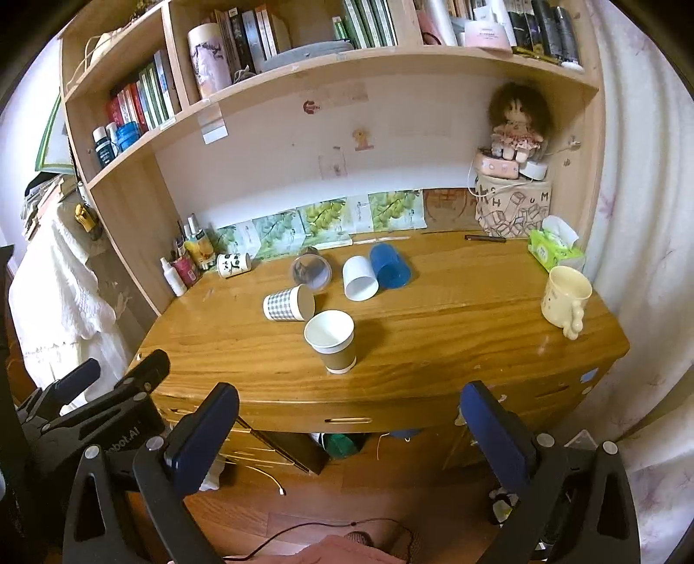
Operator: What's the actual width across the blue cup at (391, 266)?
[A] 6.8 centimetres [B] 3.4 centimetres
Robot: [A] 6.8 centimetres
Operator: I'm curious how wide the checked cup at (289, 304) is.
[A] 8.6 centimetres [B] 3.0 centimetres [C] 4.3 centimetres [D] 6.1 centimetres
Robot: [D] 6.1 centimetres
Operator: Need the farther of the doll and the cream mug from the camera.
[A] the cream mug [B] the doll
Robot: [B] the doll
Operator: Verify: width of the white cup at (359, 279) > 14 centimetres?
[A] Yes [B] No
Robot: [B] No
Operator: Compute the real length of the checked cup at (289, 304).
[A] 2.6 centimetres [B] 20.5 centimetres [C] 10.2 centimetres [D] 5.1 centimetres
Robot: [C] 10.2 centimetres
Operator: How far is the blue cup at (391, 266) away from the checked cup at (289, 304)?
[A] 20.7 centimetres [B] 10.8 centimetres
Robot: [A] 20.7 centimetres
